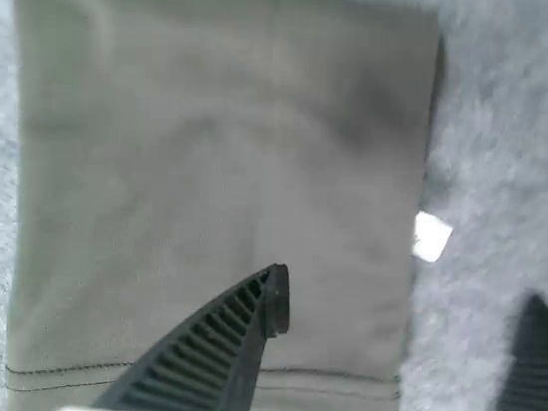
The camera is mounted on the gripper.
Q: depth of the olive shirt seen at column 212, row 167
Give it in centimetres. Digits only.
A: 18.8
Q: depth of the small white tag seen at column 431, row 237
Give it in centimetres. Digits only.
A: 18.5
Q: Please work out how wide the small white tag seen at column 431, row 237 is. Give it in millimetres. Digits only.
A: 14
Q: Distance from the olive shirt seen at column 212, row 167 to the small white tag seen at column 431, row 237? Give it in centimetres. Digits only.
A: 9.6
